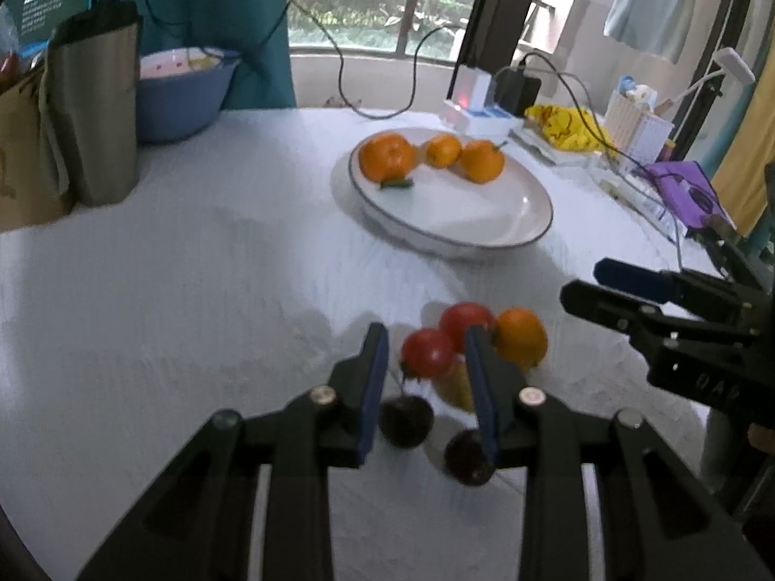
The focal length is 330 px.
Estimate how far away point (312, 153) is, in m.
0.30
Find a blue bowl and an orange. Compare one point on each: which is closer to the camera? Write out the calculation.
Blue bowl: at (179, 91), depth ≈ 21.0 cm
Orange: at (388, 156), depth ≈ 25.5 cm
Depths: 21.0 < 25.5
Answer: blue bowl
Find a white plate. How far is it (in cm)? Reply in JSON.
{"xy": [453, 217], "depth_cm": 26.6}
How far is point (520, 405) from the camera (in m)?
0.07
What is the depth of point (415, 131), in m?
0.32
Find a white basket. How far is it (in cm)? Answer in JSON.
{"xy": [638, 132], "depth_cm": 42.5}
